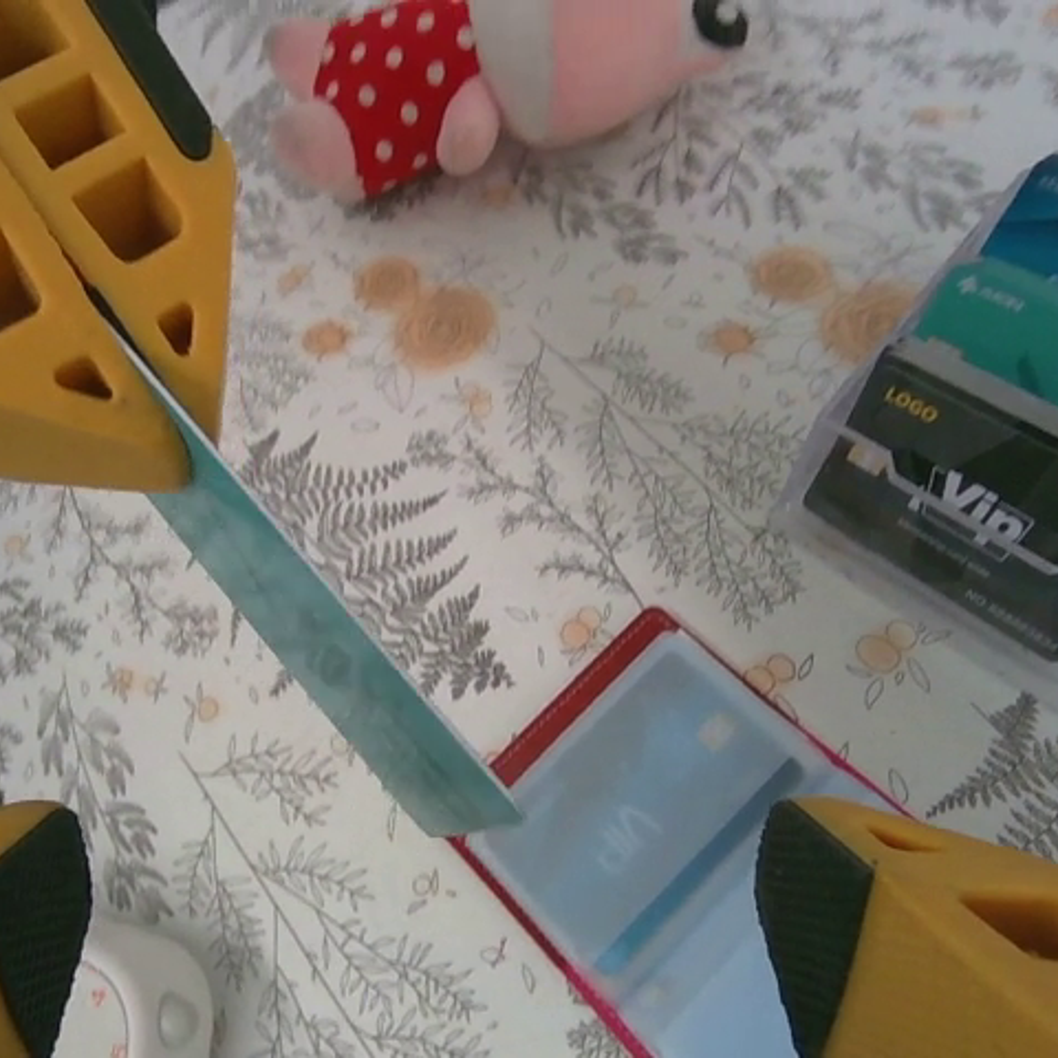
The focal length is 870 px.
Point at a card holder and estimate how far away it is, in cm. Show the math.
Location: (649, 776)
Edge pixels: (578, 988), (796, 728)
Apparent size = √((796 - 578)² + (988 - 728)²) = 339 px
Physical size ≈ 10.1 cm
Distance = focal length × physical size / apparent size = 870 × 10.1 / 339 = 25.9 cm
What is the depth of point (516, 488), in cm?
33.6
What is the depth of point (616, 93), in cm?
36.1
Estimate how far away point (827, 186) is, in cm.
36.0
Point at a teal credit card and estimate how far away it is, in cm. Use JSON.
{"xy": [228, 516], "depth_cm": 11.6}
